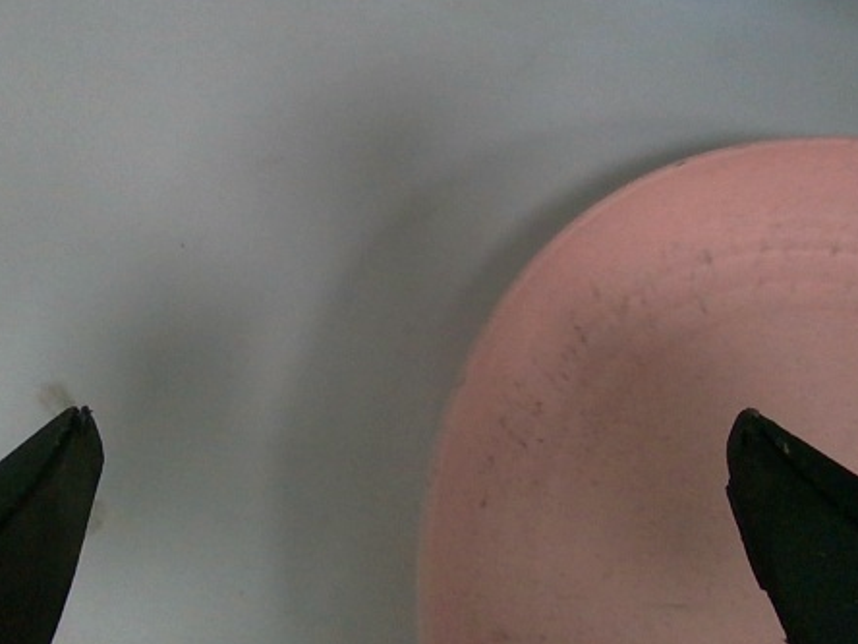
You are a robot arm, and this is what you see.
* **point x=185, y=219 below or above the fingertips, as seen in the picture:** above
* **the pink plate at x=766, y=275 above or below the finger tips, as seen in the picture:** above
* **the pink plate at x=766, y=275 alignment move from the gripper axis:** right 11 cm and down 4 cm
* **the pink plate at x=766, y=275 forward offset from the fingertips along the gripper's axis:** 10 cm
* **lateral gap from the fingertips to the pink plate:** right 11 cm
